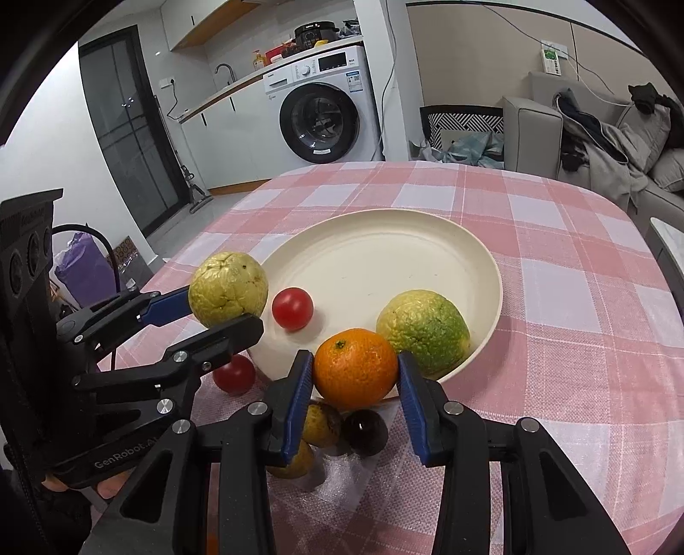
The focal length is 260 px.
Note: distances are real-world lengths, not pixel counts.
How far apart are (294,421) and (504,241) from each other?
248mm

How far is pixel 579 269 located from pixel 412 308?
0.199 m

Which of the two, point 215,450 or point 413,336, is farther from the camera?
point 413,336

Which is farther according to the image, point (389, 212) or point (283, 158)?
point (283, 158)

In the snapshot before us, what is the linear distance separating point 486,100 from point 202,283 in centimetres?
179.6

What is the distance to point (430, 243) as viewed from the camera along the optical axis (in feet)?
0.762

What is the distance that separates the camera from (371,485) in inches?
4.49

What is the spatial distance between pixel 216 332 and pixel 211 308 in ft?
0.054

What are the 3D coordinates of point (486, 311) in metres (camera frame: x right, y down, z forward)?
(0.087, 0.010, 0.158)

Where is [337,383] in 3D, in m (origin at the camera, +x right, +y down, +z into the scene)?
(-0.007, 0.037, 0.106)

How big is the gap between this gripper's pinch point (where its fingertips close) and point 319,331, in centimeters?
7.0

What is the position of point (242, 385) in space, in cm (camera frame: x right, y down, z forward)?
(-7.5, 6.0, 15.7)

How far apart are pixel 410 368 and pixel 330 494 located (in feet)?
0.285

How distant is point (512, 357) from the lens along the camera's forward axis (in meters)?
0.148

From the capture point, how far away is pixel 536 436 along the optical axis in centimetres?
5.8

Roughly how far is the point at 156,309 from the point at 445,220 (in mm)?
240

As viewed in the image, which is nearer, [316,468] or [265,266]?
[316,468]

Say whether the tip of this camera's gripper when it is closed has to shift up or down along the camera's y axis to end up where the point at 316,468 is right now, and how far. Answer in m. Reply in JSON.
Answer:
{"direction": "down", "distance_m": 0.062}

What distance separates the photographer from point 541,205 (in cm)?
26.9

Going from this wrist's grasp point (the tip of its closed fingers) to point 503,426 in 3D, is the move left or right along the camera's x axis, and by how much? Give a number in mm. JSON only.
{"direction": "right", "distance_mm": 50}

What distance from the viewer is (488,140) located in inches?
50.19

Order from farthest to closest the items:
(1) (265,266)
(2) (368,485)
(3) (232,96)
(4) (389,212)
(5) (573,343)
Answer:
(3) (232,96) → (4) (389,212) → (1) (265,266) → (5) (573,343) → (2) (368,485)

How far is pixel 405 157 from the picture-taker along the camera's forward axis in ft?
3.930

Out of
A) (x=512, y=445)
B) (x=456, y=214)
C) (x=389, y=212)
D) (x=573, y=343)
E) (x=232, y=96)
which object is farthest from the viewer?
(x=232, y=96)

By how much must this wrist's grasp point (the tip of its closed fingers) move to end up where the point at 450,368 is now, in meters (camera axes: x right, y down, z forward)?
(0.050, 0.002, 0.001)

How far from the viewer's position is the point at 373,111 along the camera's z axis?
3.462ft

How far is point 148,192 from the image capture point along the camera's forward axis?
1.611 m
